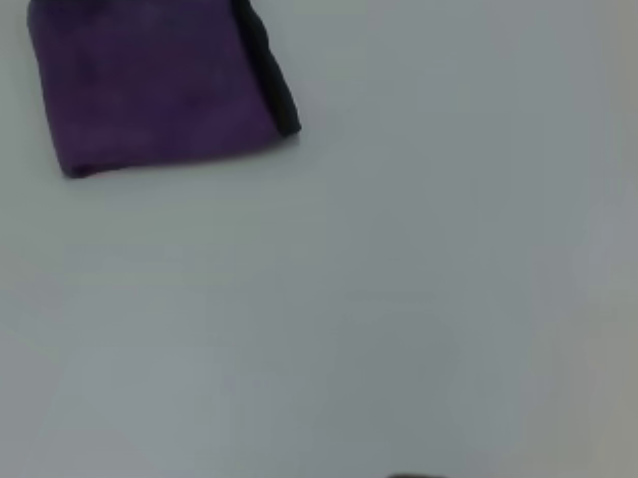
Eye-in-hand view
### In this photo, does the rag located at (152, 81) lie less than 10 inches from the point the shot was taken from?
no

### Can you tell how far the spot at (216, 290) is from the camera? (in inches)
21.0

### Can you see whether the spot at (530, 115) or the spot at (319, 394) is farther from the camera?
spot at (530, 115)

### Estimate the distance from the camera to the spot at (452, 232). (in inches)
22.1

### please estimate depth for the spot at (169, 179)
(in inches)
22.1

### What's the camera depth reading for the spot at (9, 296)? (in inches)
20.6

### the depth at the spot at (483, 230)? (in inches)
22.2

